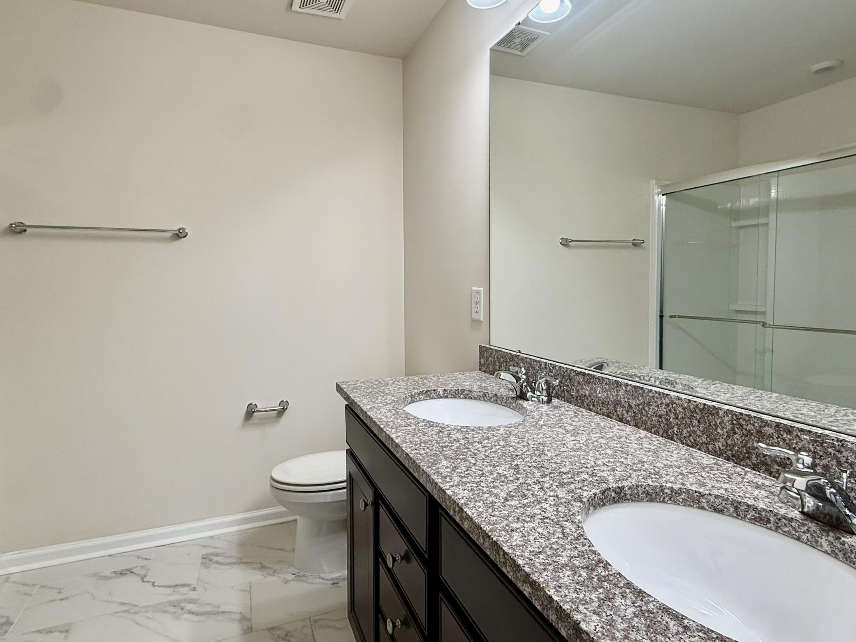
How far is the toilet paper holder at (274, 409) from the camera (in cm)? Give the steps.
Endpoints: (245, 411), (288, 407)
Actual size ≈ 21.5 cm
Size in the image = √((288 - 245)² + (411 - 407)²) = 43 px
Focal length ≈ 480 px
Distance = focal length · actual size / size in the image = 480 · 21.5 / 43 = 240.0 cm
